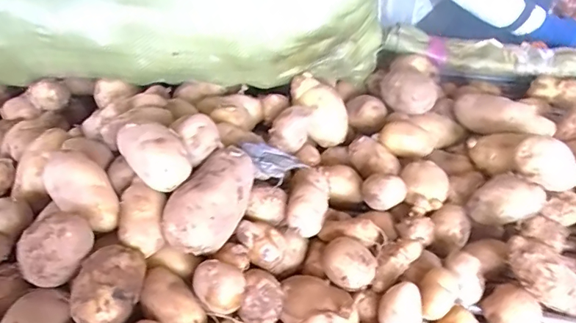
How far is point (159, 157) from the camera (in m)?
0.48
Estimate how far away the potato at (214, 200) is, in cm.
51.7
